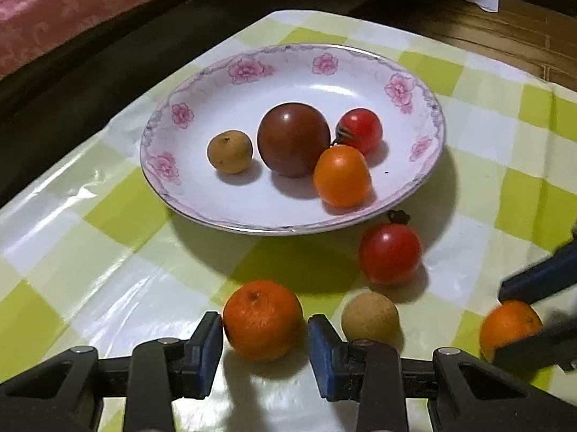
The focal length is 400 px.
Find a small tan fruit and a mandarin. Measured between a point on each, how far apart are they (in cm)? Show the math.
Small tan fruit: at (230, 151), depth ~ 22.1 cm
Mandarin: at (263, 320), depth ~ 15.3 cm
Difference in the image plane ~ 8.2 cm
Depth difference = 22.1 - 15.3 = 6.8 cm
Straight-line distance = sqrt(difference in the image plane**2 + depth difference**2) = sqrt(8.2**2 + 6.8**2) = 10.7 cm
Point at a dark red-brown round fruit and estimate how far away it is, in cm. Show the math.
Position in the image: (294, 139)
Opposite edges: (294, 102), (294, 178)
Size in pixels = 178 - 102 = 76 px
True size ~ 4.2 cm
Depth = focal length * true size / size in pixels = 400 * 4.2 / 76 = 22.1 cm
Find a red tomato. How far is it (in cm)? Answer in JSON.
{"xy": [360, 130], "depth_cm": 21.5}
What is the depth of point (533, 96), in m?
0.252
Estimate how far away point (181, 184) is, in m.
0.221
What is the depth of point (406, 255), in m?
0.169
